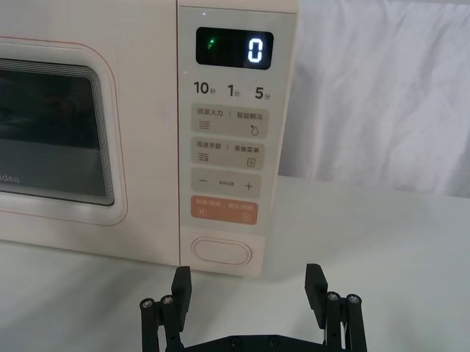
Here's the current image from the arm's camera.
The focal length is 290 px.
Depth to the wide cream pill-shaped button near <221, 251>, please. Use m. 0.273 meters
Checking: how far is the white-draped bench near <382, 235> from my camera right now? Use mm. 392 millimeters
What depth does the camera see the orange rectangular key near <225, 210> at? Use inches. 9.9 inches
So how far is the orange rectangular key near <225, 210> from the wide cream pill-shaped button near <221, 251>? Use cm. 4.8 centimeters
